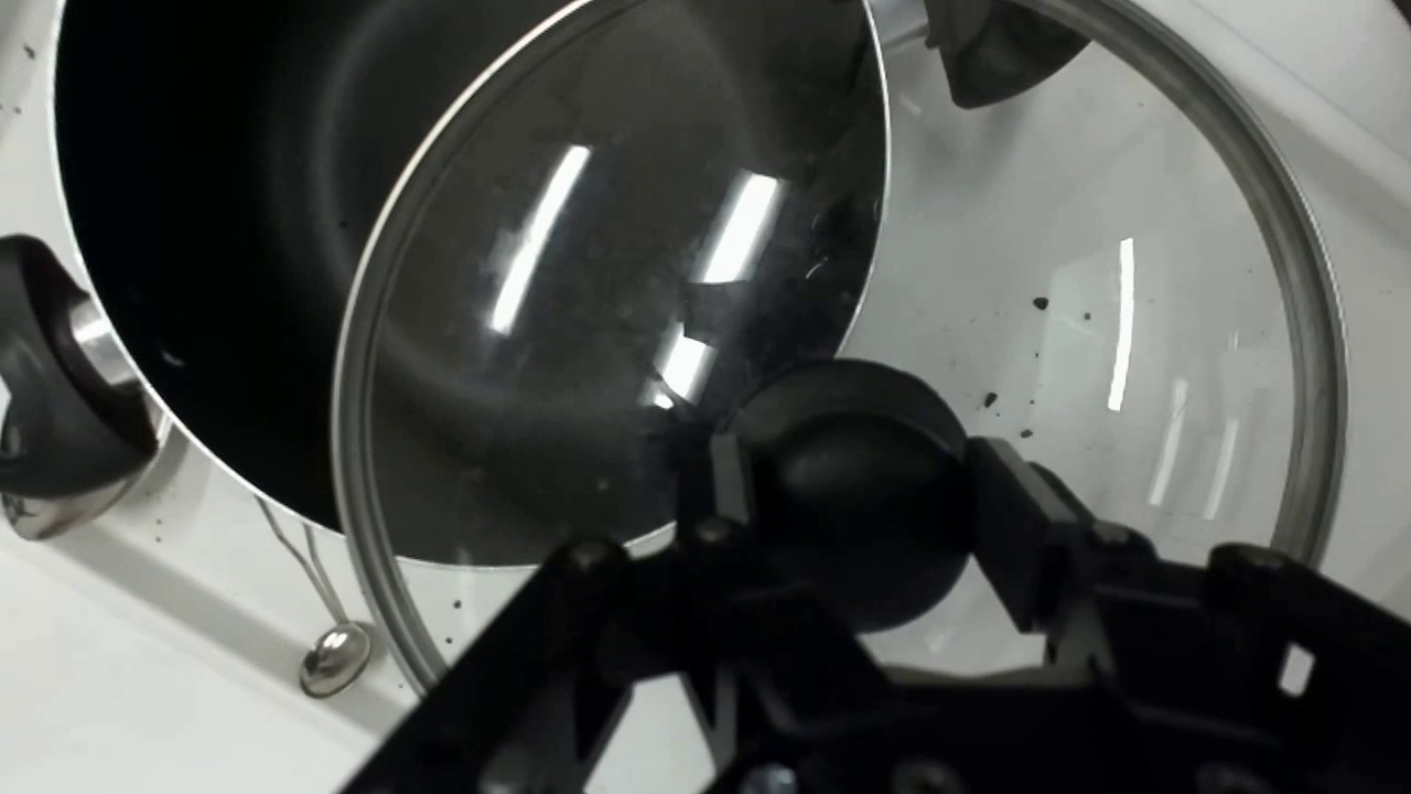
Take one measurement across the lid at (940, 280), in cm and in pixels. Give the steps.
Physical span ≈ 24.5 cm
Edges: (339, 367), (1312, 227)
Apparent span = √((1312 − 339)² + (367 − 227)²) = 983 px
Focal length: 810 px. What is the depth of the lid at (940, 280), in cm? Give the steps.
Depth = focal length × physical span / apparent span = 810 × 24.5 / 983 = 20.2 cm
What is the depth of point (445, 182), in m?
0.205
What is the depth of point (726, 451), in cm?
15.6
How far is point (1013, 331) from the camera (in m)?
0.344
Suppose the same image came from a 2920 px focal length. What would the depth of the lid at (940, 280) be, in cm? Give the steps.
Depth = focal length × physical span / apparent span = 2920 × 24.5 / 983 = 72.8 cm
